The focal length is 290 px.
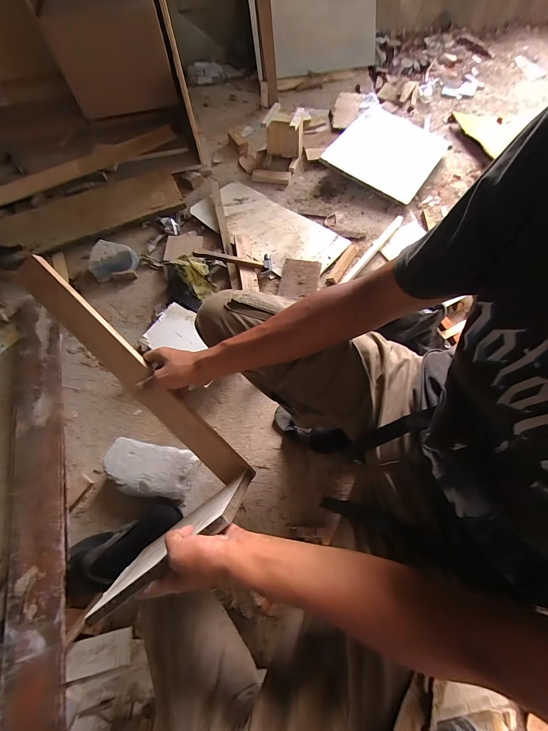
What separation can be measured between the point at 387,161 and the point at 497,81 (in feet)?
2.88

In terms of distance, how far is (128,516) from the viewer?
2.241ft

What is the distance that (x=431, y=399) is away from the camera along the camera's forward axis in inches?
14.64

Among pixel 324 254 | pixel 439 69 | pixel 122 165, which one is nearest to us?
pixel 324 254

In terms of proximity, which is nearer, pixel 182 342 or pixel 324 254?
pixel 182 342

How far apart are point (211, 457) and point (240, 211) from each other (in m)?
0.94

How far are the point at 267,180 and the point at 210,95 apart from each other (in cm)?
70.7

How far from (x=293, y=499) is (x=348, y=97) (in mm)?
1659

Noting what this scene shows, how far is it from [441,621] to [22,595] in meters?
0.78

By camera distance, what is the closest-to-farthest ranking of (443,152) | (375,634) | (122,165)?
1. (375,634)
2. (122,165)
3. (443,152)

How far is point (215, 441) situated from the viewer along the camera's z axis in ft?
1.63

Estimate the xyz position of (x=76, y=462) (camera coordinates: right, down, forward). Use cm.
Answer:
(-50.7, 25.0, 74.0)

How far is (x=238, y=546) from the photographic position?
1.095ft

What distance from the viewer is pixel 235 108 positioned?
4.546 ft

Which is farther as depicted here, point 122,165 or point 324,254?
point 122,165

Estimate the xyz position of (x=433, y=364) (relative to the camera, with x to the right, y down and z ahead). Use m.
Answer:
(0.223, -0.001, 0.404)

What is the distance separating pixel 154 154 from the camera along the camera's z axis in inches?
44.38

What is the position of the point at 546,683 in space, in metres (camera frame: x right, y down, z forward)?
(0.189, 0.220, 0.200)

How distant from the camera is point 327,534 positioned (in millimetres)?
639

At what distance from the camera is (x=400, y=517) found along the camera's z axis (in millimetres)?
371

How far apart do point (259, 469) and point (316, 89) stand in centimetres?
176.0

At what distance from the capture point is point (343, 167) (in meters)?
1.18
